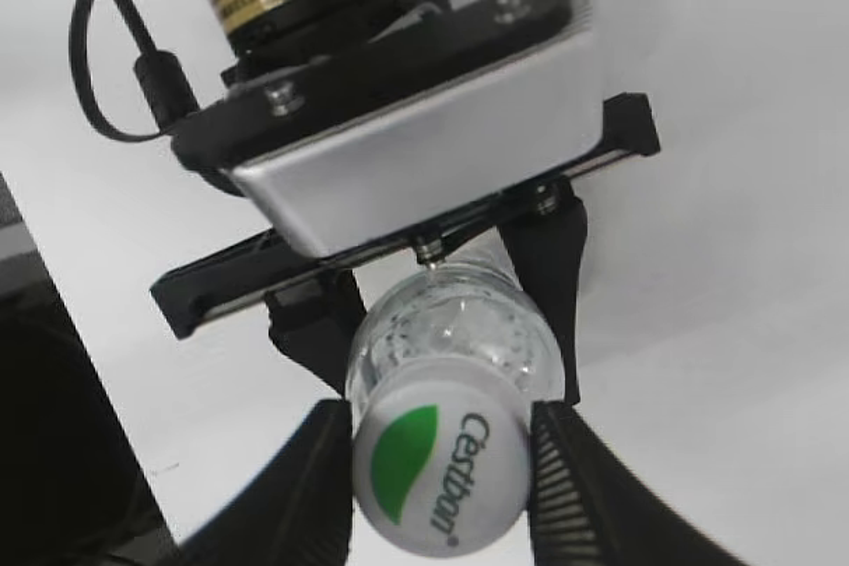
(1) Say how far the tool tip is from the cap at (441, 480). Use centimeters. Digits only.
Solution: 1.5
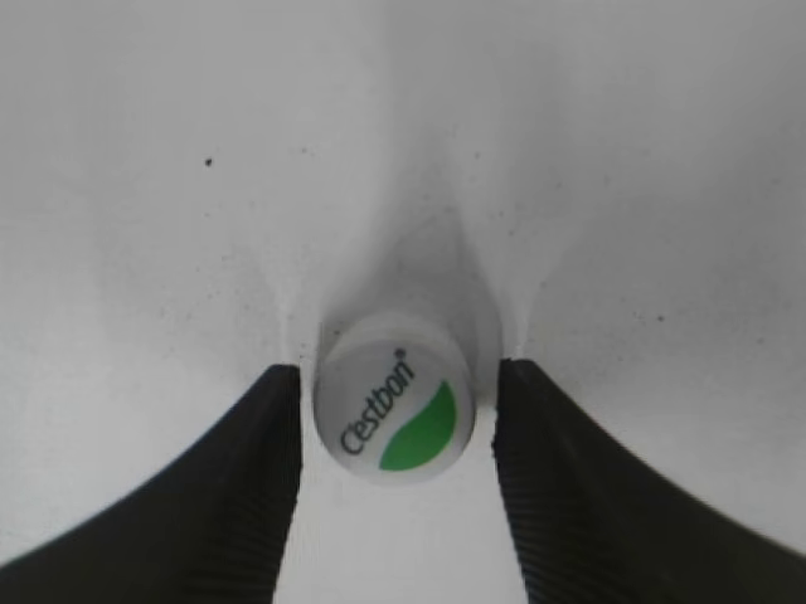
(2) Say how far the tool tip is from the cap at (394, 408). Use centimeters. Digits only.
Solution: 1.0
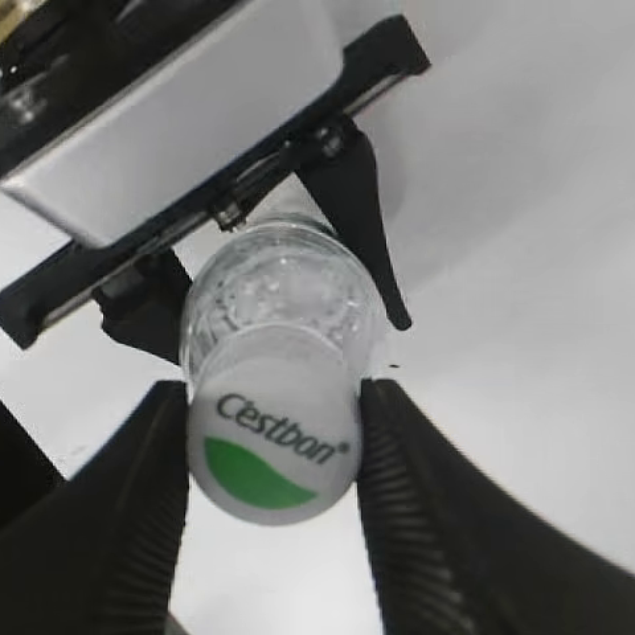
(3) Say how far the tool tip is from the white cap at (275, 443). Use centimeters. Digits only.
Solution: 1.1
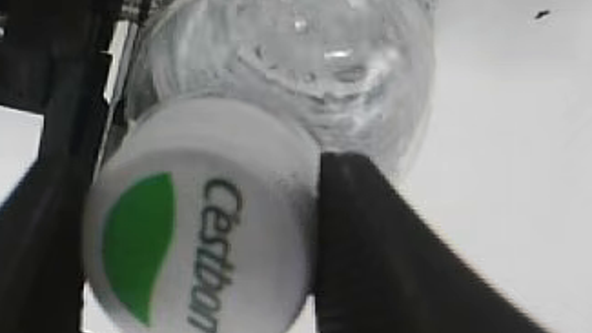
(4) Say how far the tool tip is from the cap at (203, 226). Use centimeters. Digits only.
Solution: 1.5
